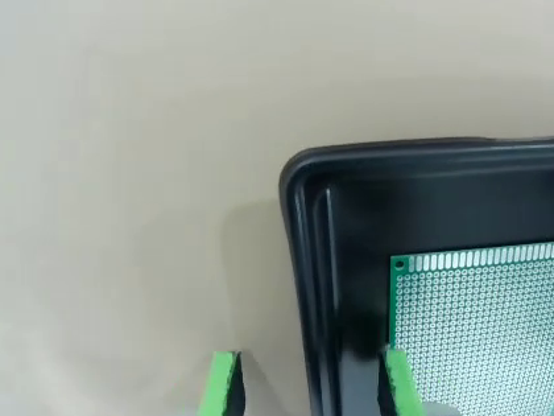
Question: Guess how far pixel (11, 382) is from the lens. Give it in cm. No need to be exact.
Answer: 17 cm

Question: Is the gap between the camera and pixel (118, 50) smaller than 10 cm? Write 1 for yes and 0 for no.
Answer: 0

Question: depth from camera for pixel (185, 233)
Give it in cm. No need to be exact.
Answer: 15 cm

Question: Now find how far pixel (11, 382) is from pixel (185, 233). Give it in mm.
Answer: 111 mm

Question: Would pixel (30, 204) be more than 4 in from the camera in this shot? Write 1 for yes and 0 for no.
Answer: 1

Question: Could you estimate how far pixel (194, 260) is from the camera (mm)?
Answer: 153 mm

